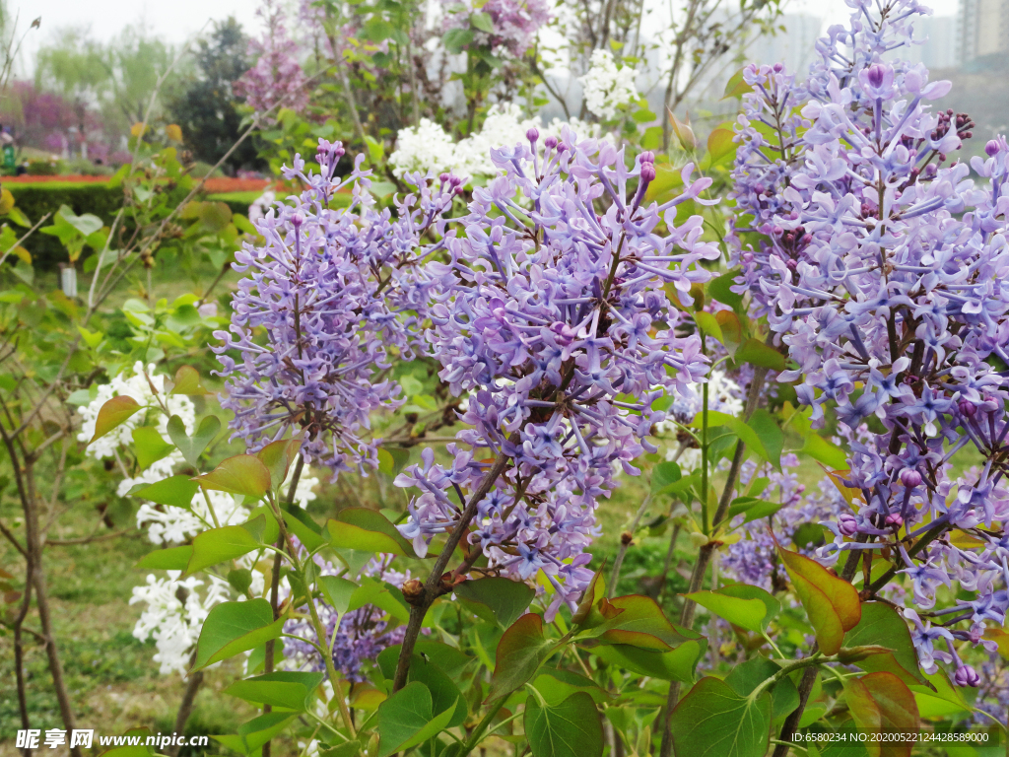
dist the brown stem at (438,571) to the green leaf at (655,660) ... 8.3 cm
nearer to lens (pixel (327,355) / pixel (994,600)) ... pixel (994,600)
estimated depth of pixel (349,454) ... 46.5 cm
